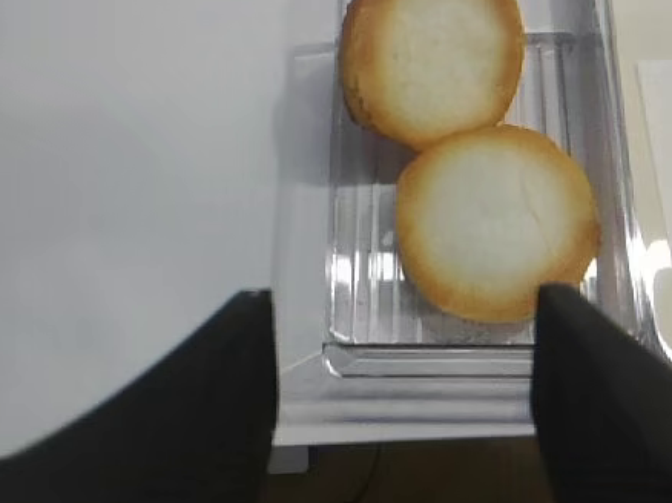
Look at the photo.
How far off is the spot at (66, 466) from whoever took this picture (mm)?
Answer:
I'd say 72 mm.
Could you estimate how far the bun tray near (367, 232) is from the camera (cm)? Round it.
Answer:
Roughly 38 cm from the viewpoint.
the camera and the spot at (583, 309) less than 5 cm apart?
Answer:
No.
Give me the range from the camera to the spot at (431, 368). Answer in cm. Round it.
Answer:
Close to 36 cm.
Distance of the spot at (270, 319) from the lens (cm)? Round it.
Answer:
That's 12 cm.
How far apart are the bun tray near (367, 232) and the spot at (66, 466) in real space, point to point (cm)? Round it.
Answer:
My estimate is 31 cm.
